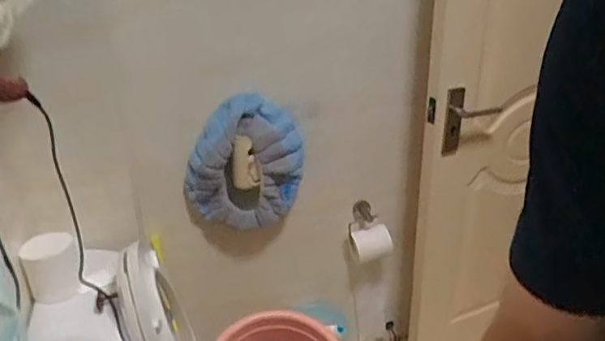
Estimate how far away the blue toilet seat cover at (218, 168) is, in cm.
150.0
